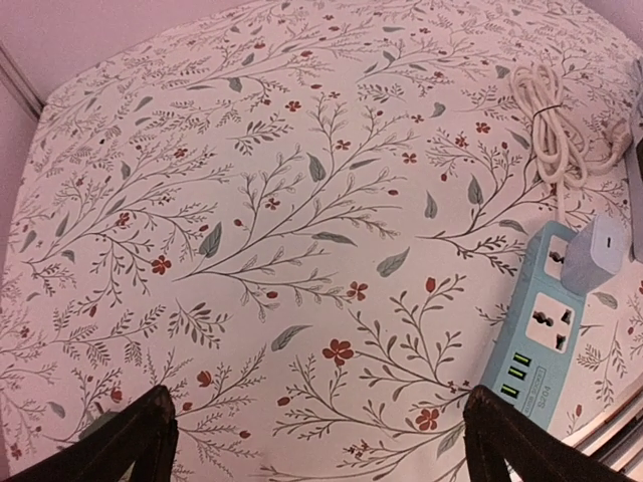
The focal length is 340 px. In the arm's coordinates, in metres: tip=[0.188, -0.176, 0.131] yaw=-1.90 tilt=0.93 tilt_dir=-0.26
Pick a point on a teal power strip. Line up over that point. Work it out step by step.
Teal power strip: pixel (529, 360)
Where the gripper would land: (335, 408)
Gap right in the image ≈ 0.125 m
Gap up in the image ≈ 0.018 m
Image right, in the arm's axes = (cos(yaw), sin(yaw)) = (cos(-1.90), sin(-1.90)) = (-0.323, -0.946)
Image up, in the arm's axes = (-sin(yaw), cos(yaw)) = (0.946, -0.323)
Move = gap right · image right + gap up · image up = 0.125 · (-0.323, -0.946) + 0.018 · (0.946, -0.323) = (-0.023, -0.124) m
Goal = tip + move = (0.188, -0.176) + (-0.023, -0.124) = (0.165, -0.300) m
Distance to move = √((-0.023)² + (-0.124)²) = 0.126 m
Lined up to begin with (within 0.02 m)? 0.126 ≥ 0.02, so no
